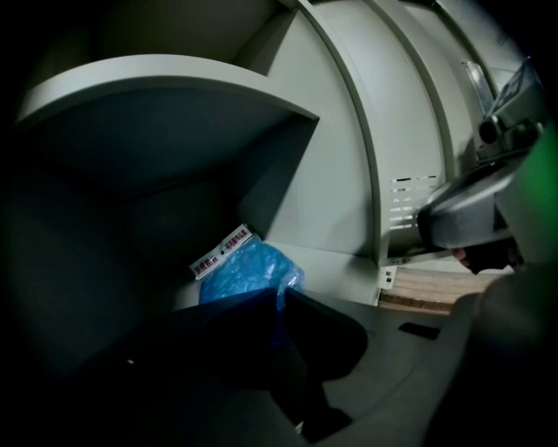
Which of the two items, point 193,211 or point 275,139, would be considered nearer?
point 275,139

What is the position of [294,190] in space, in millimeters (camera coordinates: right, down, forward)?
(25, -54, 210)

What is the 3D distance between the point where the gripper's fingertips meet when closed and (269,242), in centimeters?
19.6

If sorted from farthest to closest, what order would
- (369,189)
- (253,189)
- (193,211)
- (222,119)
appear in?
(193,211), (253,189), (369,189), (222,119)

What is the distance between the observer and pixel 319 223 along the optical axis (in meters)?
0.199

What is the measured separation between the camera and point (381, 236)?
0.123 meters

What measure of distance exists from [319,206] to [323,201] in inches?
0.40

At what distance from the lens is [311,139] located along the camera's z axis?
6.17 inches

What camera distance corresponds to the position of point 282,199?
235mm

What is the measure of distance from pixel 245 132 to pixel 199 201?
274 mm

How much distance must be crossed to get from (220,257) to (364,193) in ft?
0.785

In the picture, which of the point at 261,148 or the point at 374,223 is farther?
the point at 261,148

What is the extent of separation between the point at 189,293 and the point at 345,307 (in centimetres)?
22.6

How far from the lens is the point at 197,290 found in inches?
7.19

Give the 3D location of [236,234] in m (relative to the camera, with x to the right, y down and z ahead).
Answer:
(-0.080, 0.021, 0.246)

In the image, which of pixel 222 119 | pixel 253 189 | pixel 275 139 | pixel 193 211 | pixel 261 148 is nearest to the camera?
pixel 222 119

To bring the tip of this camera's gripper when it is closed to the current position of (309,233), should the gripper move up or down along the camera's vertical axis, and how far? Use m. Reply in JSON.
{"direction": "up", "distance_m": 0.036}

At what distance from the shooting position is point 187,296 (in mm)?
171

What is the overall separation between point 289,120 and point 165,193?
1.146 ft

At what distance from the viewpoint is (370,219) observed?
143mm

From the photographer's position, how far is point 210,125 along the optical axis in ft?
0.368

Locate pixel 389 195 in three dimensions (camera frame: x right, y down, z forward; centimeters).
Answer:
(12.5, -3.2, 12.1)

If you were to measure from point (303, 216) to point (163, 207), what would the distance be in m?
0.359

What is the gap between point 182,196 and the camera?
31.9 centimetres

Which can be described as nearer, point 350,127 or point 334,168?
point 350,127

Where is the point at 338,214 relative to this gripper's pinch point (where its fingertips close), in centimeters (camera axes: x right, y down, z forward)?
(7.5, -6.6, 6.2)

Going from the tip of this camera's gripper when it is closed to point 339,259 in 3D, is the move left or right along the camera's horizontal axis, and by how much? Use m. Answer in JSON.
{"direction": "right", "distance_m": 0.081}
